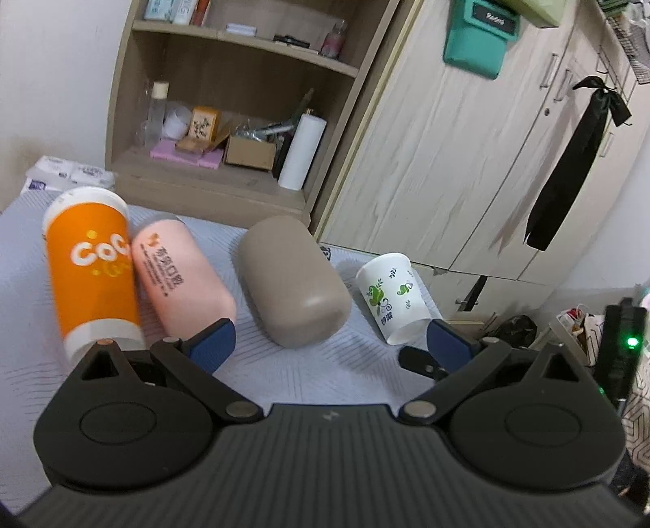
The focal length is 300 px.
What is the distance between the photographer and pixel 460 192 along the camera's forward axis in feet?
2.10

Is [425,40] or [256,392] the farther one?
[425,40]

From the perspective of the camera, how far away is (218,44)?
62.2cm

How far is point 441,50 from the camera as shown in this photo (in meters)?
0.44

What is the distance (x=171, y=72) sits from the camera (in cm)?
63.5

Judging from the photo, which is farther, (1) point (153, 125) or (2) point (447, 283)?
(2) point (447, 283)

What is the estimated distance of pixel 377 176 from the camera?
58.5 centimetres

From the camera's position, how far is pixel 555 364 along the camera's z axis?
0.07 meters

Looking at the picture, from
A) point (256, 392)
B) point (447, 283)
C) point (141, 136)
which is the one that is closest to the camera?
point (256, 392)

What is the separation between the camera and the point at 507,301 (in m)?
1.01

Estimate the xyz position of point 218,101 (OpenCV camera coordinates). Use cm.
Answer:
(-30.3, -41.1, 72.4)

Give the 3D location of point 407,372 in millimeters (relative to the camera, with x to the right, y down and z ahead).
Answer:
(79, 123, 281)

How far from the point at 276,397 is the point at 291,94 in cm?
76.9

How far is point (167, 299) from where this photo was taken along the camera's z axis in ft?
0.62

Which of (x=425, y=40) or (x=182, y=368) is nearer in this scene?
(x=182, y=368)

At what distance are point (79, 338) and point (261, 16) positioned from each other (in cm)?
81.8

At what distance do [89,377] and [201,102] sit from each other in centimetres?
83.6

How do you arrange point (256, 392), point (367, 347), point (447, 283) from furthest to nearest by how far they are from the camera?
point (447, 283)
point (367, 347)
point (256, 392)

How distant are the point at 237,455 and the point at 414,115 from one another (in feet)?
1.92

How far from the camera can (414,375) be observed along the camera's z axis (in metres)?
0.28

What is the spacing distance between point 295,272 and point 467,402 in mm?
188

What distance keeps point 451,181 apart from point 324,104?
1.132ft

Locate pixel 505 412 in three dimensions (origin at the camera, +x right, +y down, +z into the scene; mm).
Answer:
(39, 36, 52)
